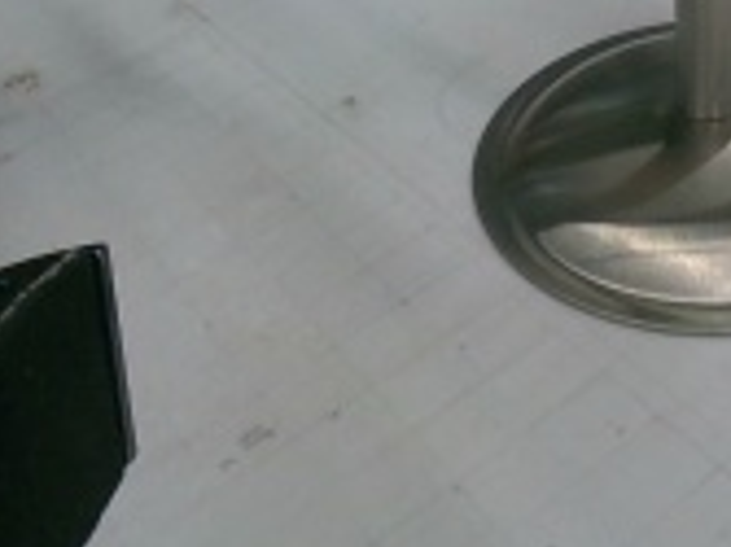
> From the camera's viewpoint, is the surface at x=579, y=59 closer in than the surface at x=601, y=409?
No
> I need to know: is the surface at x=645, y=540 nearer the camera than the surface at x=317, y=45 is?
Yes
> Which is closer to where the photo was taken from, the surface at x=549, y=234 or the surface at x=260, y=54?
The surface at x=549, y=234
